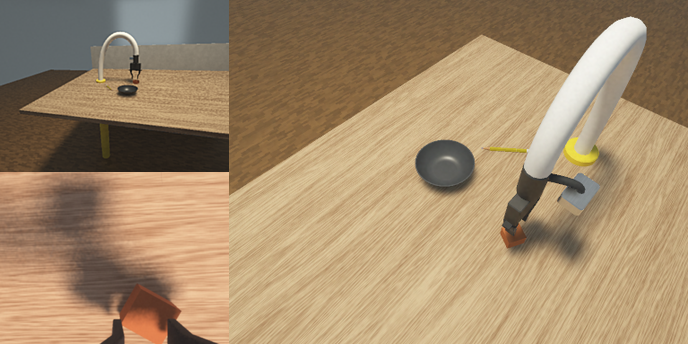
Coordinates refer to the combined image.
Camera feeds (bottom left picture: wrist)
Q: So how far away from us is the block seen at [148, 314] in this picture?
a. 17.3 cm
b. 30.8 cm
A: a. 17.3 cm
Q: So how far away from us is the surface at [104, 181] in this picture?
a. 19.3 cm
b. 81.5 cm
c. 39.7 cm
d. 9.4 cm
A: a. 19.3 cm
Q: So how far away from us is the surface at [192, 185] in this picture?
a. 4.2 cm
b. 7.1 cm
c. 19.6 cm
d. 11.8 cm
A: c. 19.6 cm
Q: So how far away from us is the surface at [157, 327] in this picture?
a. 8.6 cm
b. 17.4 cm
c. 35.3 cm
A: b. 17.4 cm
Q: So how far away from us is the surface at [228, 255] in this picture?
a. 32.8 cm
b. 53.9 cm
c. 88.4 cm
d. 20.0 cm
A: d. 20.0 cm
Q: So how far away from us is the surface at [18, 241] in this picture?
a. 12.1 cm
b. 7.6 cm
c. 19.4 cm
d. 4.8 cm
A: c. 19.4 cm
